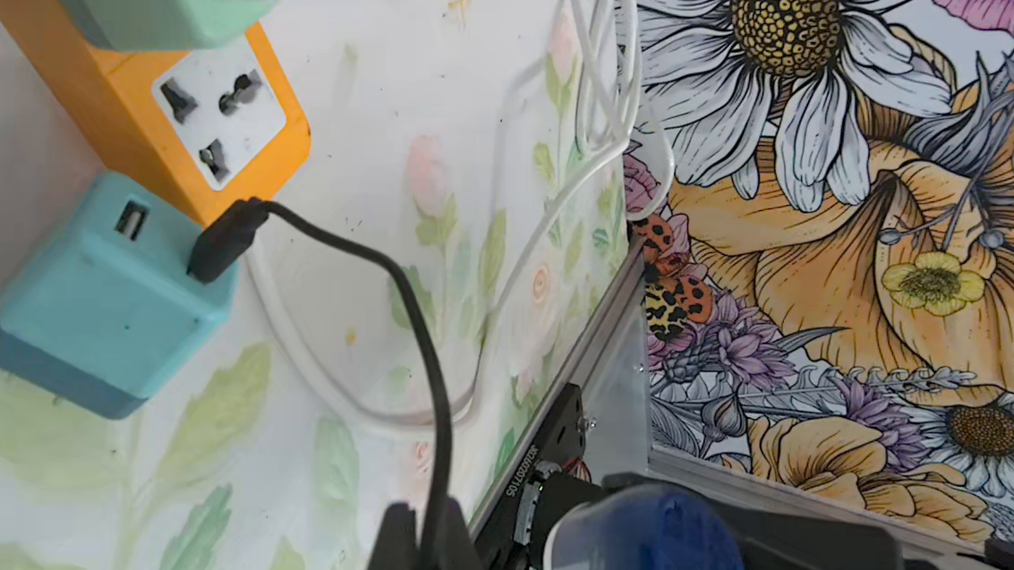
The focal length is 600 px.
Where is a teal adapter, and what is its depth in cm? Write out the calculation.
Pixel: (101, 316)
Opposite edges: (40, 249), (176, 368)
Apparent size = sqrt((176 - 40)^2 + (368 - 249)^2) = 181 px
Physical size ≈ 4.1 cm
Distance = focal length * physical size / apparent size = 600 * 4.1 / 181 = 13.6 cm
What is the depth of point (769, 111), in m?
0.540
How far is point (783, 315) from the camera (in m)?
0.608
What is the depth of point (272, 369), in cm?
23.1
